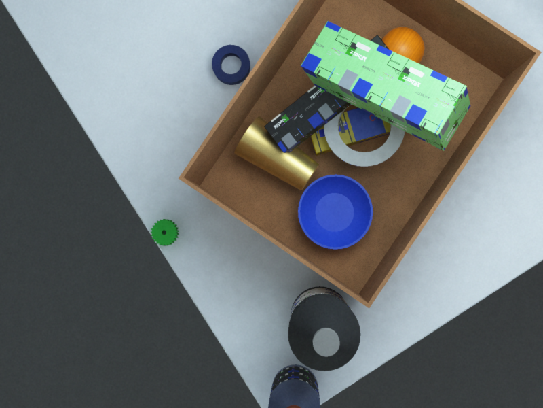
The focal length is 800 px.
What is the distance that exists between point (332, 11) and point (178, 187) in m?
0.356

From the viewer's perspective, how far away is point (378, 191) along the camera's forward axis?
1.198 m

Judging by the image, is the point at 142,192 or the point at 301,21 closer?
the point at 301,21

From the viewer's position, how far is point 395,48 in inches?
44.83

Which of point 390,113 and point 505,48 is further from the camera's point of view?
point 505,48

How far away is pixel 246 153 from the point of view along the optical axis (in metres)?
1.154

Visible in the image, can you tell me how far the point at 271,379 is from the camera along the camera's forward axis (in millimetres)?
1195

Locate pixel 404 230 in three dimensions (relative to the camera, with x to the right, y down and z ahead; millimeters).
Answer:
(193, 39, 1158)

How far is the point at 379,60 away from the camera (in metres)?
0.995

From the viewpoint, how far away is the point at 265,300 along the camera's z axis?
120.1cm

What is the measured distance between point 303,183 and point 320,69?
7.74 inches

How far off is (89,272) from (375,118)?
1138mm

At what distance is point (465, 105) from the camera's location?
3.267ft

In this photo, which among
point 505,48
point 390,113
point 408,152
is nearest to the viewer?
point 390,113

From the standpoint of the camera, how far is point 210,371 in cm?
204.5

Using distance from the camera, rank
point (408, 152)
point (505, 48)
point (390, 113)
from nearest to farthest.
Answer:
1. point (390, 113)
2. point (505, 48)
3. point (408, 152)

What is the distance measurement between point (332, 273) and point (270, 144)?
0.217m

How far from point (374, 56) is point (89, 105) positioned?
469 mm

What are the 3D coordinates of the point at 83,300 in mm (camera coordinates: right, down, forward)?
(-487, 251, 2065)

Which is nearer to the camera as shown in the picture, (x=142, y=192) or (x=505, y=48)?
(x=505, y=48)

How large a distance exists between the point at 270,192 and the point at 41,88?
1111 millimetres

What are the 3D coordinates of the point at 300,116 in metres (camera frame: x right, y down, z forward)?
(0.040, -0.121, 1.100)

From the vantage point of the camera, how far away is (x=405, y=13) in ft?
3.944
